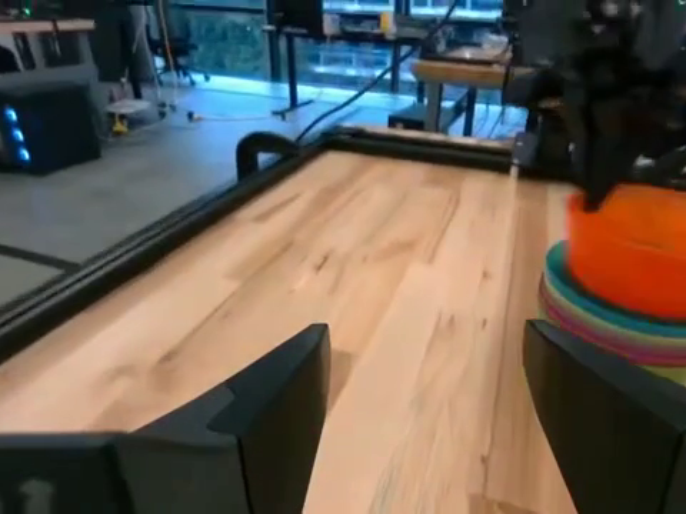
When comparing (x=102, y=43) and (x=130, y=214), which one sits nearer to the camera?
(x=130, y=214)

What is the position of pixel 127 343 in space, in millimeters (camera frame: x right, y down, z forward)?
(-157, 64, 352)

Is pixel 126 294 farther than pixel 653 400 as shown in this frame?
Yes

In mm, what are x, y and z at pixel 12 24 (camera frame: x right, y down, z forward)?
(-2077, -1465, 3094)

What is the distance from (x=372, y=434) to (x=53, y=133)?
3679 millimetres

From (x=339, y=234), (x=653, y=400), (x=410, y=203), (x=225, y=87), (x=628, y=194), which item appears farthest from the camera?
(x=225, y=87)

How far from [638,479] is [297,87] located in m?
4.508

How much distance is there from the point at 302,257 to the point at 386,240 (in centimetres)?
9.5

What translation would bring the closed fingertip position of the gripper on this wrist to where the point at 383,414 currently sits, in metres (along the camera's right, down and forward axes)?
(0.007, 0.079, 0.179)

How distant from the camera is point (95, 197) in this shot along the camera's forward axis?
9.530 ft

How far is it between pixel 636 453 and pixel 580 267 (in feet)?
0.844

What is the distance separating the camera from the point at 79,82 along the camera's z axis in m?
3.462

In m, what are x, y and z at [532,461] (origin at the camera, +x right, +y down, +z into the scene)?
(0.108, 0.117, 0.254)

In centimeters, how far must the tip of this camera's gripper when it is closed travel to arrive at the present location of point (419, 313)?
28.0

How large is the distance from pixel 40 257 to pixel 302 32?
2615mm

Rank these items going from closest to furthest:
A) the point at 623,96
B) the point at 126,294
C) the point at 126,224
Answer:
the point at 623,96 → the point at 126,294 → the point at 126,224

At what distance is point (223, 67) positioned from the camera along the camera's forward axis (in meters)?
4.582

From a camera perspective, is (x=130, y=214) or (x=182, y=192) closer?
(x=130, y=214)

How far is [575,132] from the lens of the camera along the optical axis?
31.0 cm

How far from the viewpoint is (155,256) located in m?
0.458

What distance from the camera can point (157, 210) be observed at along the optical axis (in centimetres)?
273.8

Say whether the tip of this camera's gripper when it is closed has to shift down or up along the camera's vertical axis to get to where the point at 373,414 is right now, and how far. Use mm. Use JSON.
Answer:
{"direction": "down", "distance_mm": 79}

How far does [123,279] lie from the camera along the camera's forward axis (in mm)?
424

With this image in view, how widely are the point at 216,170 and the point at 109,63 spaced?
1.425 meters

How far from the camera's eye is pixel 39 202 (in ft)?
9.293

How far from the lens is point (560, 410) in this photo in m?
0.084

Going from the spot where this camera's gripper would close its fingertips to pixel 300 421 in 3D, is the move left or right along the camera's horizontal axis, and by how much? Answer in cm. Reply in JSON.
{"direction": "left", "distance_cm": 2.7}
